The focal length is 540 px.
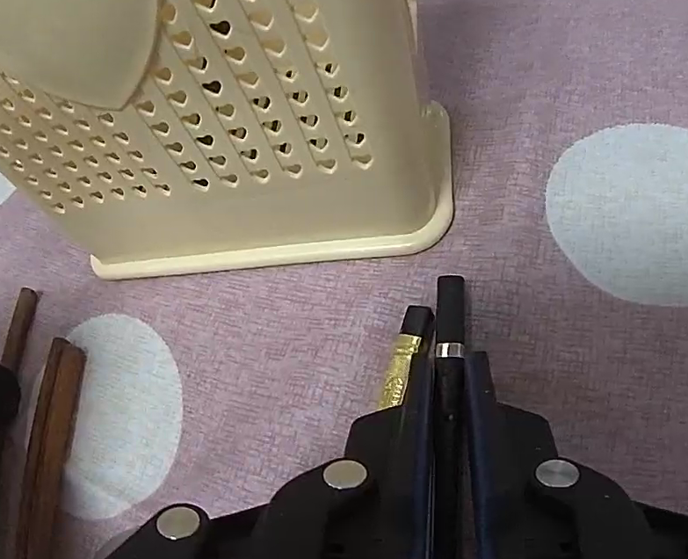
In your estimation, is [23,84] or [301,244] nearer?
[23,84]

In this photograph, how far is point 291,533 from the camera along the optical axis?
0.071m

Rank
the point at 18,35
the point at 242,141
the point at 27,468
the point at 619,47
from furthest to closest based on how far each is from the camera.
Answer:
the point at 619,47 > the point at 27,468 > the point at 242,141 > the point at 18,35

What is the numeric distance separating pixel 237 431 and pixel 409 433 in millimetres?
65

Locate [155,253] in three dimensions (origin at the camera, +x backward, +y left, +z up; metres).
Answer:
(-0.174, 0.064, 0.008)

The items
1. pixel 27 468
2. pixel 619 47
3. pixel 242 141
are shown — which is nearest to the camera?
pixel 242 141

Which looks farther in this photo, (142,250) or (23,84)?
(142,250)

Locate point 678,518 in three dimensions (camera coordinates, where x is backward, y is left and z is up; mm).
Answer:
(-67, -50, -39)

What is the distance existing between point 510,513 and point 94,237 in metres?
0.153

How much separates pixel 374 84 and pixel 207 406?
99 mm

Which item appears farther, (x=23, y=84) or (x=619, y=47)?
(x=619, y=47)

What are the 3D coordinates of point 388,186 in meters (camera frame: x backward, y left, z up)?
(-0.135, -0.011, 0.023)

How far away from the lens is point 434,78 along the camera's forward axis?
191 mm

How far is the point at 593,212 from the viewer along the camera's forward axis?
143mm

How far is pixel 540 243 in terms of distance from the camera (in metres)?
0.143

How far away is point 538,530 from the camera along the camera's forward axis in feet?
0.233

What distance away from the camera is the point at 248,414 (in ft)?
0.475

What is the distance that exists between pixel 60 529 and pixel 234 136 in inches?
5.24

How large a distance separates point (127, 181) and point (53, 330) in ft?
0.268

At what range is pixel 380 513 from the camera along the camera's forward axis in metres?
0.078

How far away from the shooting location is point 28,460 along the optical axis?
14.9 cm

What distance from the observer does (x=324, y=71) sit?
103 millimetres
